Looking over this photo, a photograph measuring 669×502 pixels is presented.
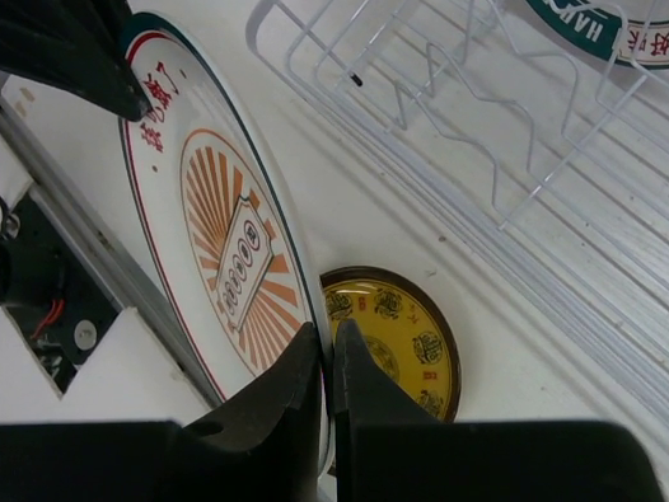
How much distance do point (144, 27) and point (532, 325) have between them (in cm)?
28.4

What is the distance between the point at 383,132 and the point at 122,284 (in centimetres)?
29.3

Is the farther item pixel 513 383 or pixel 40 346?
pixel 40 346

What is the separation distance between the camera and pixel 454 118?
0.374m

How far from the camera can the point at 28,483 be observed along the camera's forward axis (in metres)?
0.032

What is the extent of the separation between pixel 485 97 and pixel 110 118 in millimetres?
380

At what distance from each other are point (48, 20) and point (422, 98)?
0.886ft

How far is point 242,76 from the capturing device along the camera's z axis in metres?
0.461

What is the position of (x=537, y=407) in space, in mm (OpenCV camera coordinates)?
(135, 104, 326)

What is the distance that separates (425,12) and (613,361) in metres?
0.290

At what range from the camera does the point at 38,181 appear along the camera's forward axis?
0.567m

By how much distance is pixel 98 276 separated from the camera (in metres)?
0.509

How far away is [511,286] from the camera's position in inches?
13.49

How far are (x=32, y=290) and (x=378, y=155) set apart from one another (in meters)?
0.365

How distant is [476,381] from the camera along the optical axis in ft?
1.131

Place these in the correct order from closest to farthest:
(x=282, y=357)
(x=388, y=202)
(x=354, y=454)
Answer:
1. (x=354, y=454)
2. (x=282, y=357)
3. (x=388, y=202)

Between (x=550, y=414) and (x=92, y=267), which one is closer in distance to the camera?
(x=550, y=414)

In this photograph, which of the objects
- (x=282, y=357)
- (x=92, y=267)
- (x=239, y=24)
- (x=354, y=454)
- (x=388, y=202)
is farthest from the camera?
(x=92, y=267)

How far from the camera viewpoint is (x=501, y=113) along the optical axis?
35.9cm

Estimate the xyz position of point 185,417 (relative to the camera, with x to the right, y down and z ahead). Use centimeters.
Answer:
(-13.1, 14.7, 44.1)

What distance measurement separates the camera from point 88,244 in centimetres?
52.2

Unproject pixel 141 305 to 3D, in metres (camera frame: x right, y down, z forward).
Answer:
(-0.183, 0.052, 0.482)

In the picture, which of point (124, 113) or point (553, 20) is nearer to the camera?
point (124, 113)
